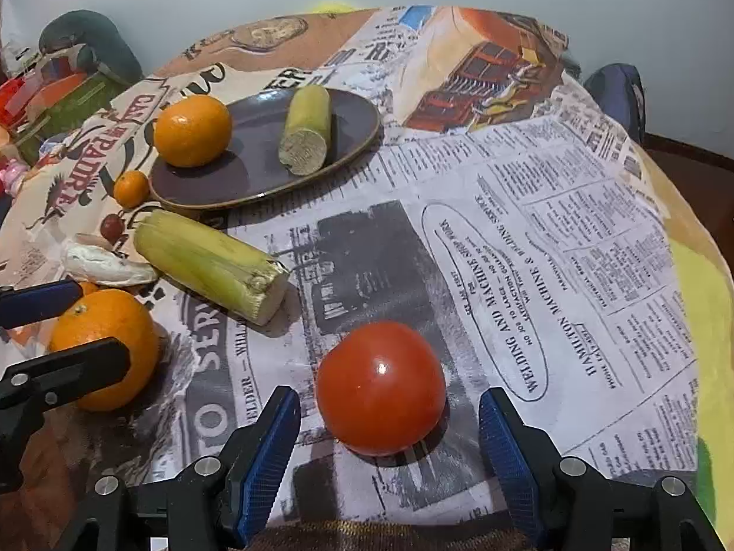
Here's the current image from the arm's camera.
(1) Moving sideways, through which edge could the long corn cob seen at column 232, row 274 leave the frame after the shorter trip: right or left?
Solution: Left.
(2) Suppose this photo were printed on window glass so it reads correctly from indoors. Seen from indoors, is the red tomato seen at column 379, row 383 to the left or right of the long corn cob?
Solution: Right.
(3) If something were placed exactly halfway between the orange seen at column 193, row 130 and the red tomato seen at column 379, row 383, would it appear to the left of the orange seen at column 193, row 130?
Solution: No.
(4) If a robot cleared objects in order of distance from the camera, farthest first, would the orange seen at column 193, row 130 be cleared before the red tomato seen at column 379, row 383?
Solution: Yes.
